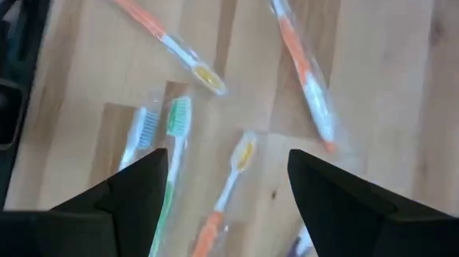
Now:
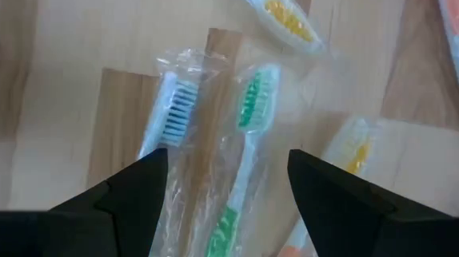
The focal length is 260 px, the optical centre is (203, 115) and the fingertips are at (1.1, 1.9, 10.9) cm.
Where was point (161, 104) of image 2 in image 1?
[138, 124]
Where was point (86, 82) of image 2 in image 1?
[95, 110]
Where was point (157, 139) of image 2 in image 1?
[136, 146]
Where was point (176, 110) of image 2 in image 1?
[146, 129]
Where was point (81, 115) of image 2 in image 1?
[91, 130]
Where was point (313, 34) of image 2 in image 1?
[222, 86]
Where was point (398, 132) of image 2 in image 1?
[279, 140]
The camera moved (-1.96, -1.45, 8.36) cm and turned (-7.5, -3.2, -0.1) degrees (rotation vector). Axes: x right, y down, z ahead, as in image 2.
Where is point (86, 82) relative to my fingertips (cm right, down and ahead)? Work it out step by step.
In image 1: (95, 110)
Lens distortion: small
With the camera's turn undone = (95, 110) rotated by (7.5, 3.2, 0.1) degrees = (111, 76)
Parallax in x = 111 - 86 = 25 px
Pixels from centre = 111 - 203 = -92 px
Depth = (focal length * move right - pixels from centre * move ahead) / parallax = (260 * (-1.96) - (-92) * 8.36) / 25 = (-509.6 - (-769.12)) / 25 = 259.52 / 25 = 10.4 cm
Right of the camera = (x - centre x) * depth / focal length = (86 - 203) * 10.4 / 260 = -4.7 cm
Down from the camera = (y - centre y) * depth / focal length = (82 - 115) * 10.4 / 260 = -1.3 cm
From the fingertips = (right, down, depth) - fingertips = (-4.7, -1.3, 10.4) - (1.1, 1.9, 10.9) = (-5.8, -3.2, -0.5) cm
Between the fingers? no
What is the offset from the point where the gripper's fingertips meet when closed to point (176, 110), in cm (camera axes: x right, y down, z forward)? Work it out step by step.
In image 1: (146, 129)
Lens distortion: small
With the camera's turn undone = (146, 129) rotated by (7.5, 3.2, 0.1) degrees = (161, 95)
Parallax in x = 161 - 176 = -15 px
Pixels from centre = 161 - 203 = -42 px
Depth = (focal length * move right - pixels from centre * move ahead) / parallax = (260 * (-1.96) - (-42) * 8.36) / (-15) = (-509.6 - (-351.12)) / (-15) = -158.48 / (-15) = 10.6 cm
Right of the camera = (x - centre x) * depth / focal length = (176 - 203) * 10.6 / 260 = -1.1 cm
Down from the camera = (y - centre y) * depth / focal length = (110 - 115) * 10.6 / 260 = -0.2 cm
From the fingertips = (right, down, depth) - fingertips = (-1.1, -0.2, 10.6) - (1.1, 1.9, 10.9) = (-2.2, -2.1, -0.3) cm
Between the fingers? no
